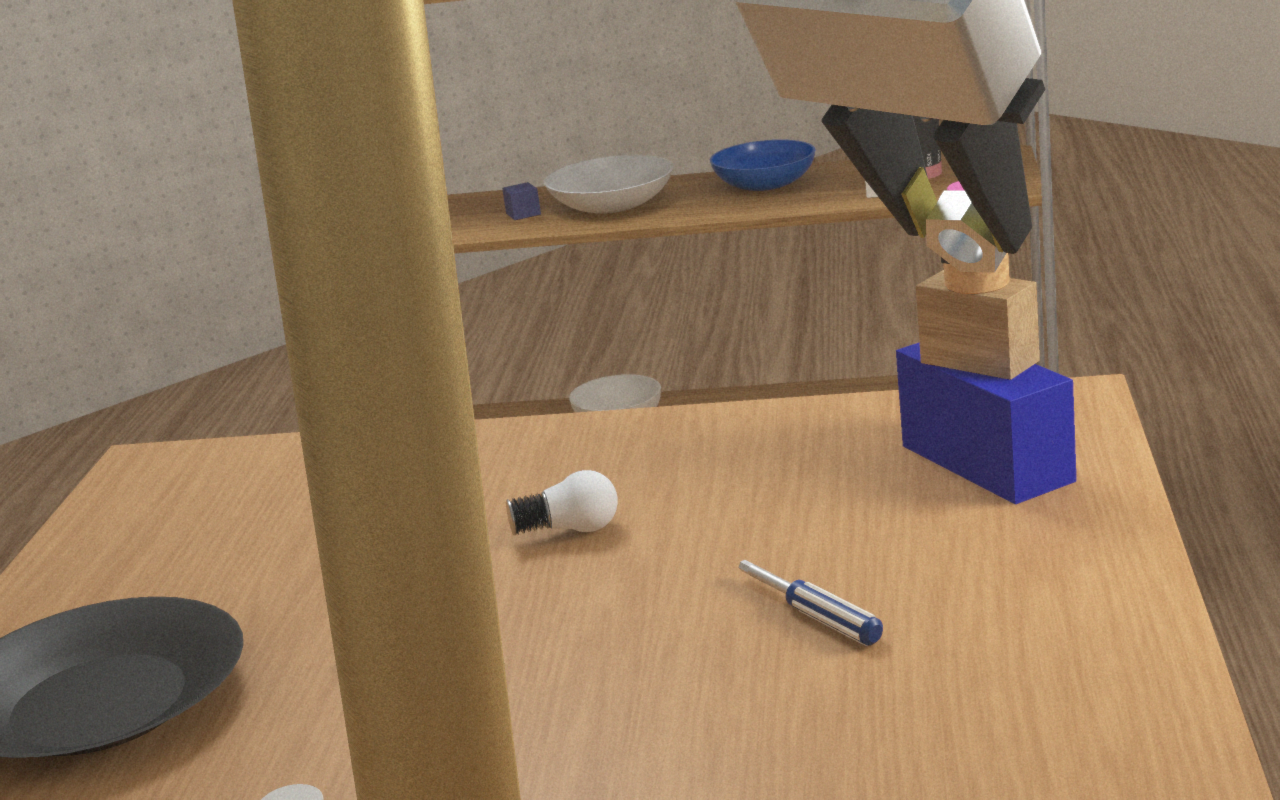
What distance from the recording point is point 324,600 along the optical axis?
4.054 feet

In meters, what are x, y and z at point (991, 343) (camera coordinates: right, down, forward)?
(0.231, -0.037, 1.246)

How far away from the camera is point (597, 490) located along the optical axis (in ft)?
4.138

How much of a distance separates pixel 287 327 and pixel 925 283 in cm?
77.4

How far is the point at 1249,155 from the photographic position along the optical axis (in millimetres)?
4342

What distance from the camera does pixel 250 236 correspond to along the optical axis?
3825 millimetres

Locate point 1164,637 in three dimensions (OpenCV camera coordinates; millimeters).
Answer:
(296, 134, 1070)

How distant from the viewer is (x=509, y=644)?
1153mm

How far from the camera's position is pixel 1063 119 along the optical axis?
15.780 feet

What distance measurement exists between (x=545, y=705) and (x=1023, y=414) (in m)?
0.372

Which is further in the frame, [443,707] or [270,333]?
[270,333]

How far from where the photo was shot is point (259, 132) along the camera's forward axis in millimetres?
536

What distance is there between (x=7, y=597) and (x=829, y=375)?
7.450 ft

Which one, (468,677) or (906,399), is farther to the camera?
(906,399)

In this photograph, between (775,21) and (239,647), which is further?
(239,647)

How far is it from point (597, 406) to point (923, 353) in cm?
128.7

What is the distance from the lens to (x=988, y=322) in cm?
124.1

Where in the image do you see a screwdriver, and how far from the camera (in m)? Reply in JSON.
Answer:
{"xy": [822, 606], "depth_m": 1.119}
